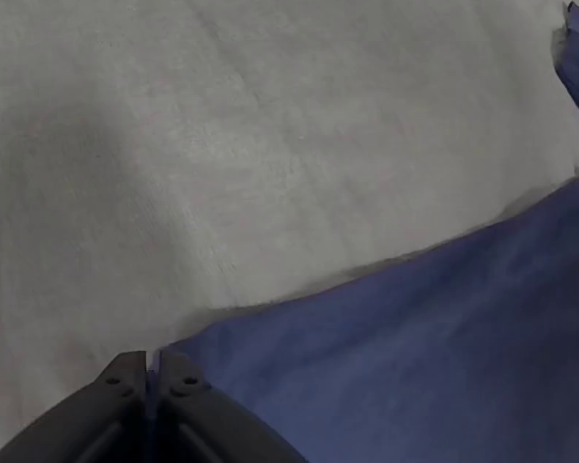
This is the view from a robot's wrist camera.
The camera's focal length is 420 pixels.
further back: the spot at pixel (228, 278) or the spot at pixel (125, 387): The spot at pixel (228, 278)
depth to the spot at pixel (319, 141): 192 millimetres
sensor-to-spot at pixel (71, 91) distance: 162 millimetres
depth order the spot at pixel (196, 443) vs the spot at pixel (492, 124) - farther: The spot at pixel (492, 124)
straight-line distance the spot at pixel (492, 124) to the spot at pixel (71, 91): 237 millimetres
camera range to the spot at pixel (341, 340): 167 millimetres
